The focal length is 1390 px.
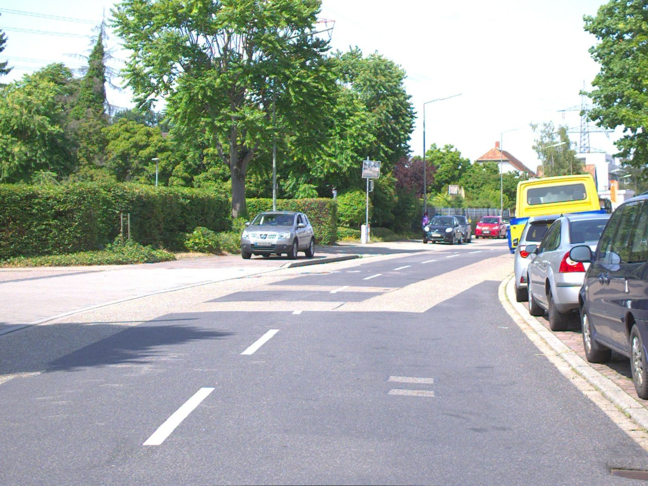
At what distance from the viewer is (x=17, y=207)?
39619 mm

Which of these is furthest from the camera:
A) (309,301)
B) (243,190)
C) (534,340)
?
(243,190)

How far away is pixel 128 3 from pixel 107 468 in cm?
5045

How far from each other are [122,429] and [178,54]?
149 ft

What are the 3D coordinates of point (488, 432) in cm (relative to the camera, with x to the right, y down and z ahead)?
(116, 133, 983)

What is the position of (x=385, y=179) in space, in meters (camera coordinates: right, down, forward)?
(3.53, -3.62, 79.85)

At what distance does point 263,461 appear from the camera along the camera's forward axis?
8.41 m

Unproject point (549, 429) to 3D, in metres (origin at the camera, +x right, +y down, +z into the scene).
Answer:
(1.61, 1.32, 9.90)

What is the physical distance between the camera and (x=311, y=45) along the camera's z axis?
56775 millimetres

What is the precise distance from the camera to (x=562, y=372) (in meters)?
13.2

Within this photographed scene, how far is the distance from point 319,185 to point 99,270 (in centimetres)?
4130

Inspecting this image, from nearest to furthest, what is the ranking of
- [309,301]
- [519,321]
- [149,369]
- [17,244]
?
[149,369], [519,321], [309,301], [17,244]

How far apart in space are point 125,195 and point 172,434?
34.9 meters

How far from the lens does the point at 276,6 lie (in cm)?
5261

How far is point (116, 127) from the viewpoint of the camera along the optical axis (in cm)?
7724

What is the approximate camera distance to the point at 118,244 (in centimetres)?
4135

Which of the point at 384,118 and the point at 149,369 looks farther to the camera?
the point at 384,118

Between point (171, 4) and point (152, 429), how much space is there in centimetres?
4537

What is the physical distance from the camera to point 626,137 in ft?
166

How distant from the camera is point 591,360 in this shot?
46.6 ft

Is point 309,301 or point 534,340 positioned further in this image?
point 309,301

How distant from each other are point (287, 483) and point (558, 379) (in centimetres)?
548

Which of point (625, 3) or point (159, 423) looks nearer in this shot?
point (159, 423)
